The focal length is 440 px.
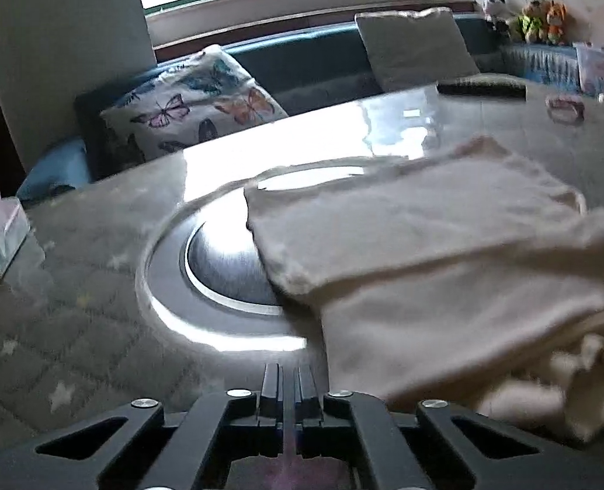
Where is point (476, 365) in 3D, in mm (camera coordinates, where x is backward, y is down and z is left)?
(-185, 55, -81)

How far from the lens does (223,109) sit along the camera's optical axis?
1567mm

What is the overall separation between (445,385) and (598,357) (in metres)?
0.090

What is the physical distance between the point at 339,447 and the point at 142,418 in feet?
0.157

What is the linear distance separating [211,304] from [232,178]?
22.8cm

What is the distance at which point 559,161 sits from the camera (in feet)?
1.354

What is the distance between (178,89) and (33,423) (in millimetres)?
1567

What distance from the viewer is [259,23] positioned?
2169 millimetres

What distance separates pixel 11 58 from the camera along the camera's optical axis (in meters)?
1.499

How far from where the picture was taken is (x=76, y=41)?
1598mm

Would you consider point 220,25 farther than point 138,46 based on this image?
Yes

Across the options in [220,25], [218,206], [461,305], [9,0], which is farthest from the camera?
[220,25]

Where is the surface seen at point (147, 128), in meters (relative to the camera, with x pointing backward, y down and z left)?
(-1.472, -0.429, 0.557)

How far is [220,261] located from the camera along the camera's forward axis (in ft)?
1.154

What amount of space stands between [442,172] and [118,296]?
1.065 feet

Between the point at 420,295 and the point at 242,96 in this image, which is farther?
the point at 242,96

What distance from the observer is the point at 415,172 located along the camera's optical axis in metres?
0.430

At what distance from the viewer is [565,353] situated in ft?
0.619

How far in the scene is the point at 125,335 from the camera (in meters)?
0.282

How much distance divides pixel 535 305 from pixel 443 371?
0.087m

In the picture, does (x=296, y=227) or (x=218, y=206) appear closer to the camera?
(x=296, y=227)

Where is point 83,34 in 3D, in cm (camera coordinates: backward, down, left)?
(-159.9, -96.2, 96.3)

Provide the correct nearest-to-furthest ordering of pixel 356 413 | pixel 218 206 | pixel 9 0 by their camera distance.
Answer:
1. pixel 356 413
2. pixel 218 206
3. pixel 9 0
